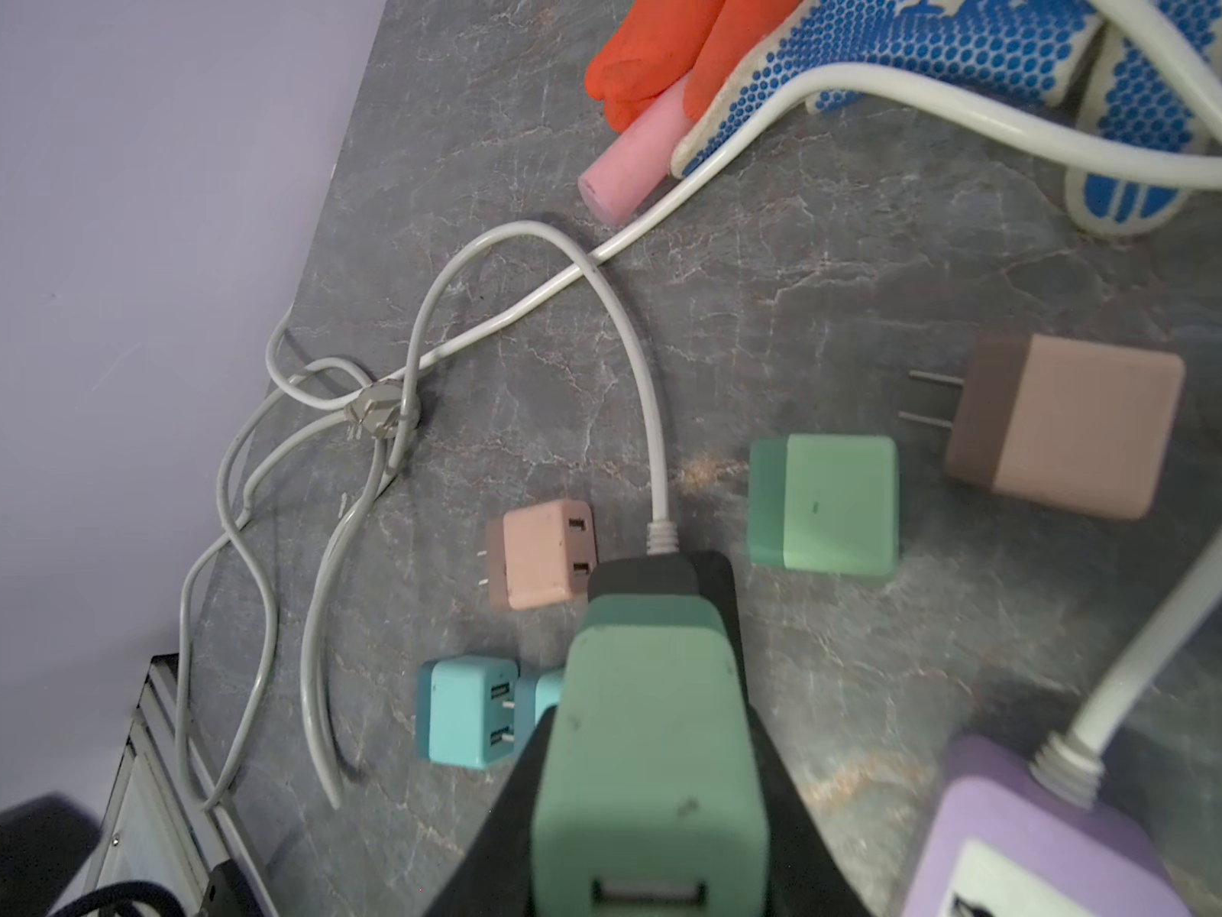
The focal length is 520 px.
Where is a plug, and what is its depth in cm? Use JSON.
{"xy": [538, 539], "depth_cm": 22.5}
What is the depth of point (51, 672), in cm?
44.0
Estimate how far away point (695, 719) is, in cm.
6.5
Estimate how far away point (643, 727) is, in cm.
6.4
